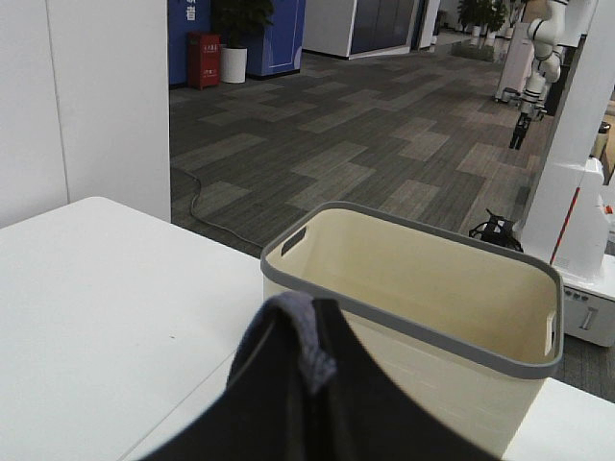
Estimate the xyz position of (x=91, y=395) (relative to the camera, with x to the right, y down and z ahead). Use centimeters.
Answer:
(-28.6, 24.8, 64.0)

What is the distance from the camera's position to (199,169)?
331.8cm

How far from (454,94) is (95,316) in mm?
6110

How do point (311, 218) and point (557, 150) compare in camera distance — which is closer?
point (311, 218)

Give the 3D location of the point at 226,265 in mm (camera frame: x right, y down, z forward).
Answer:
(-159, 113, 952)

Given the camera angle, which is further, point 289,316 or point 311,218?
point 311,218

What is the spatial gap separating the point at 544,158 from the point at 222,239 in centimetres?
157.1

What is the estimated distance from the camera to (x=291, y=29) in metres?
6.353

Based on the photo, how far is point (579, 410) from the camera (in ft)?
2.300

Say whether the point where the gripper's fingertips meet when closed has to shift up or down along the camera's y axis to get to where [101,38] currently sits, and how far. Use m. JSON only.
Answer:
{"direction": "up", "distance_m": 0.443}

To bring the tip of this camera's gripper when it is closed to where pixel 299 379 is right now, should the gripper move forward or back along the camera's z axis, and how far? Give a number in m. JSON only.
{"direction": "back", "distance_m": 0.035}

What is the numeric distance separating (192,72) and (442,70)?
13.622ft

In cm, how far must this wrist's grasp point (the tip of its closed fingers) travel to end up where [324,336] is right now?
2.6

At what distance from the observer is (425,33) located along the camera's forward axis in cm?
828.7

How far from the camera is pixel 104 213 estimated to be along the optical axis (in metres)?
1.096

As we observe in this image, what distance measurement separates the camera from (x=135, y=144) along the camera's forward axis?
1356mm

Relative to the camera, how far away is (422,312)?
779 mm

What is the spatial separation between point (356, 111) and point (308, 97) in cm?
67.6

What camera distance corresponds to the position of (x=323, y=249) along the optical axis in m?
0.797

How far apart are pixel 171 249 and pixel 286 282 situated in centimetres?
48.1

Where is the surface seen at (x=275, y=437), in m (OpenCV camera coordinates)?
(-0.004, 0.030, 0.063)

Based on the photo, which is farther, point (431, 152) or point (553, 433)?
point (431, 152)

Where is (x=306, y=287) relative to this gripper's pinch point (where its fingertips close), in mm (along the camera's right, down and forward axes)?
(1, 62, 447)

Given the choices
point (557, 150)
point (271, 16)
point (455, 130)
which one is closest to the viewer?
point (557, 150)

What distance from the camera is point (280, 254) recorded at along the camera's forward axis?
2.174ft

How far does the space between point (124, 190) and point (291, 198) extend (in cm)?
174.4

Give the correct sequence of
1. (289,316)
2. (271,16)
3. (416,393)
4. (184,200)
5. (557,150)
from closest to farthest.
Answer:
(289,316) → (416,393) → (557,150) → (184,200) → (271,16)
